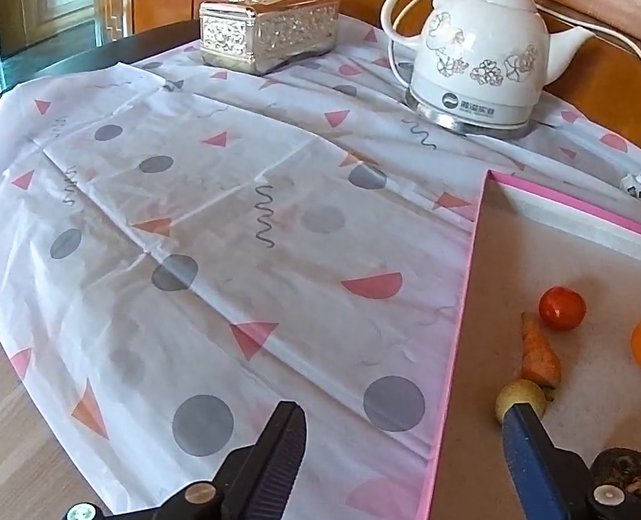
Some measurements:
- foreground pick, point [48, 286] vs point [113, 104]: Point [48, 286]
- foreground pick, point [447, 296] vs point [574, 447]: Point [574, 447]
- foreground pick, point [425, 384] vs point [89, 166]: Point [425, 384]
